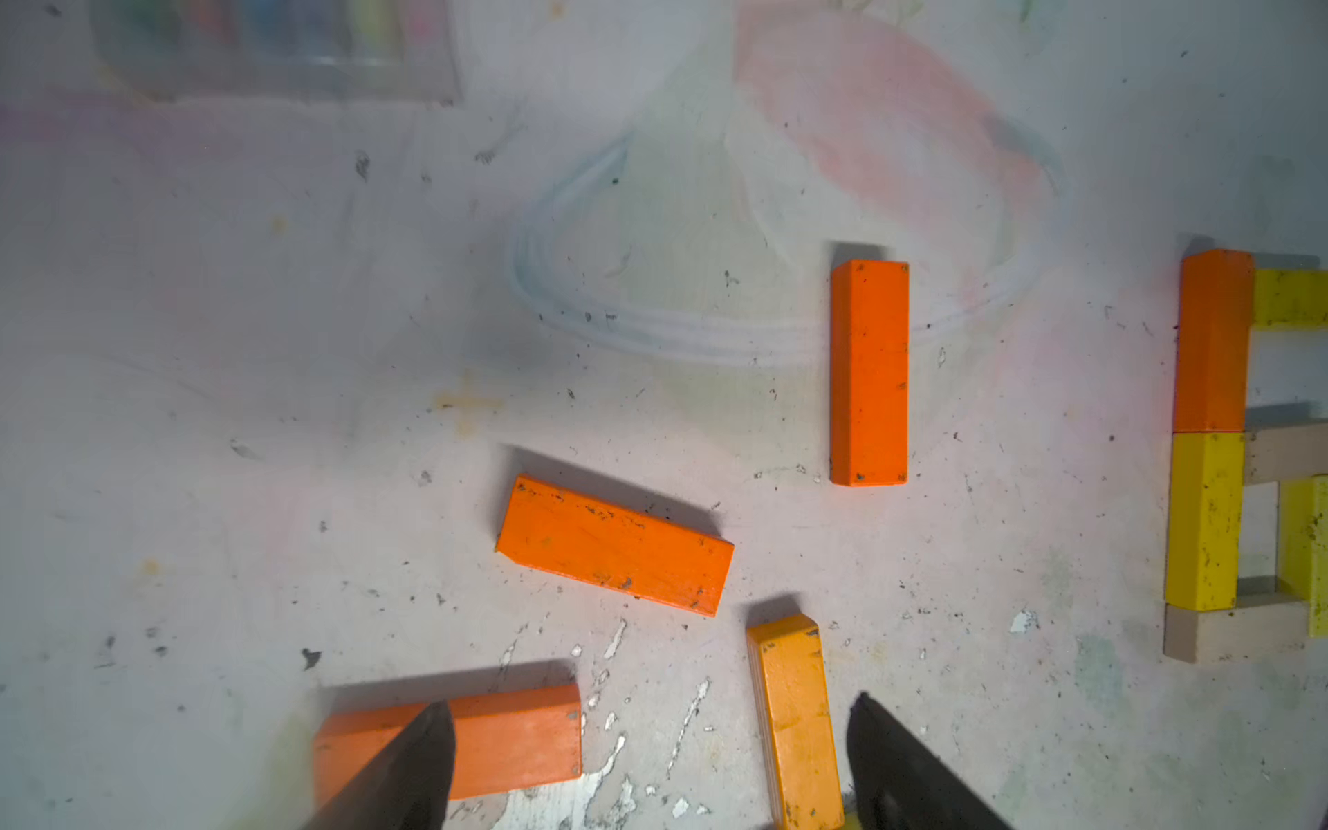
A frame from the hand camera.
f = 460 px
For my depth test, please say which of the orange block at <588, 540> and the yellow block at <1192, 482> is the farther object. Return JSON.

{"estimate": "yellow block"}

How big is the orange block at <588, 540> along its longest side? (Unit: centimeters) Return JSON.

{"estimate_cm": 8.8}

